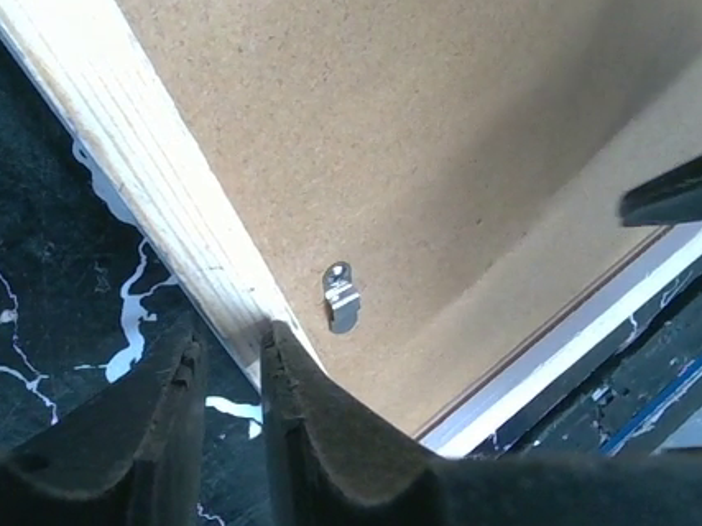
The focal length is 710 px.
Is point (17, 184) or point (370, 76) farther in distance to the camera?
point (370, 76)

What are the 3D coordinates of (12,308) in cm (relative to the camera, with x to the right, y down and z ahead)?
(-6.6, 0.9, 13.0)

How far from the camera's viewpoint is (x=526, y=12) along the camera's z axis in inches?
6.28

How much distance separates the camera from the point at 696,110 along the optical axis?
0.228 meters

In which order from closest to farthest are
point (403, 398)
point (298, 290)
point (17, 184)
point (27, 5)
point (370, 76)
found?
point (27, 5)
point (17, 184)
point (370, 76)
point (298, 290)
point (403, 398)

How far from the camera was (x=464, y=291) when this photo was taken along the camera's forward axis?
20.5 centimetres

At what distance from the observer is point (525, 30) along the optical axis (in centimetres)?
16.2

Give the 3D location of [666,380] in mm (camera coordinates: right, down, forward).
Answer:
(160, 60, 395)

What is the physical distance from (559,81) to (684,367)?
0.270 meters

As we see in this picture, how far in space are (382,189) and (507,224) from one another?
0.170ft

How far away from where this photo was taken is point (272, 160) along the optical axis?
137 millimetres

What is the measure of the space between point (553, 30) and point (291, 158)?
71 mm

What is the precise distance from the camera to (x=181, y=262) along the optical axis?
0.421 ft

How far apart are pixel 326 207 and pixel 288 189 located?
12 mm

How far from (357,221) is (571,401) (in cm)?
21.6

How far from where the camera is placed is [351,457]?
7.7 cm

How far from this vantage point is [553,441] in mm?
354

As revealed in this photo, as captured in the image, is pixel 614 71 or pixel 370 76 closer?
pixel 370 76

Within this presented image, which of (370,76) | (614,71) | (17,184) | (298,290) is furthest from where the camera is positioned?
(614,71)

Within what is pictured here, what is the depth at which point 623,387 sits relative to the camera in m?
0.366

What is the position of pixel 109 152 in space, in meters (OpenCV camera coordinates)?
(-0.038, -0.018, 0.108)

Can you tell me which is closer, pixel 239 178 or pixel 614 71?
pixel 239 178
